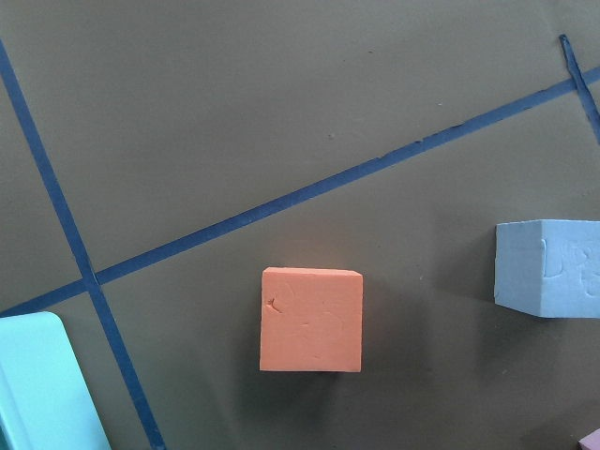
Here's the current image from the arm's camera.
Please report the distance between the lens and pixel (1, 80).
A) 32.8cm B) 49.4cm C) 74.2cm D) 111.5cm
A)

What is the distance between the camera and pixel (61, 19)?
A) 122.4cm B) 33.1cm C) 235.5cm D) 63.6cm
B)

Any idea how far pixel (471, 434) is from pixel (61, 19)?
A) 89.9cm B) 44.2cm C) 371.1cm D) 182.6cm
B)

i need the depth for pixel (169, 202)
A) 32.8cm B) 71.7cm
A)

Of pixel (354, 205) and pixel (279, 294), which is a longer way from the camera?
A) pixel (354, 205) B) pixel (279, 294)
A)

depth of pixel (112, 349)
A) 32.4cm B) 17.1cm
A)

